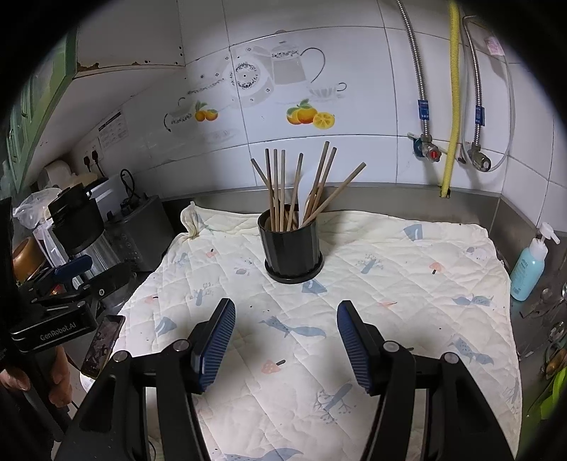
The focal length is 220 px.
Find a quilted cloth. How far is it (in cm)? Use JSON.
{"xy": [286, 396], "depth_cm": 22.3}
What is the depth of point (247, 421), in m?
0.196
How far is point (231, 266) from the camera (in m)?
0.453
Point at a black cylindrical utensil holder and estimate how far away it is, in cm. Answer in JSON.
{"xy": [294, 258], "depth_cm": 36.1}
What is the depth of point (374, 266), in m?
0.388
